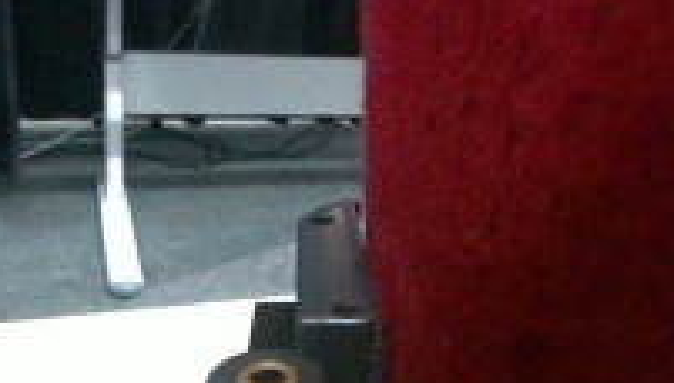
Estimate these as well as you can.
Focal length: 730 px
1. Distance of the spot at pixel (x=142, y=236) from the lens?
162 cm
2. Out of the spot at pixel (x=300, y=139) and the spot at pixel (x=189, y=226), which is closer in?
the spot at pixel (x=189, y=226)
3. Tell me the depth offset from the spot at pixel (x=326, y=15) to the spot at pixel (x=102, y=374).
-139 cm
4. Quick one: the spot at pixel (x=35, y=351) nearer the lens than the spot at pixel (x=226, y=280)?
yep
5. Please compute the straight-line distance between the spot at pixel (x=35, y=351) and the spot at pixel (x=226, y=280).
107 cm
